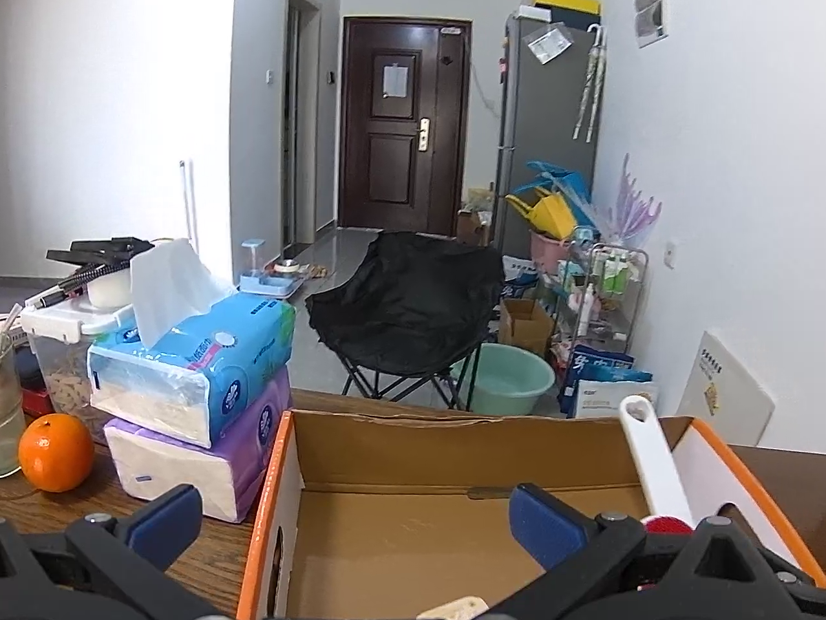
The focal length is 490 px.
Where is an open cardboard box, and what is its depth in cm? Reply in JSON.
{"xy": [450, 456], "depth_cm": 33.6}
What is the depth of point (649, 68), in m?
1.487
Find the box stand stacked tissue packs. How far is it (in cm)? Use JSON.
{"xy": [205, 391], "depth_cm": 27.2}
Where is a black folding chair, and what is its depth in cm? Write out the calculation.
Pixel: (412, 320)
Endpoints: (304, 302), (488, 329)
Size in the image = sqrt((488 - 304)**2 + (329 - 302)**2) = 186 px
Real size ~ 56.2 cm
Depth = focal length * real size / size in the image = 490 * 56.2 / 186 = 148.1 cm
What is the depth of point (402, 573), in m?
0.286
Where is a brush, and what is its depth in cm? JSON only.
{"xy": [654, 462], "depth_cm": 27.9}
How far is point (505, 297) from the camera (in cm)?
246.4
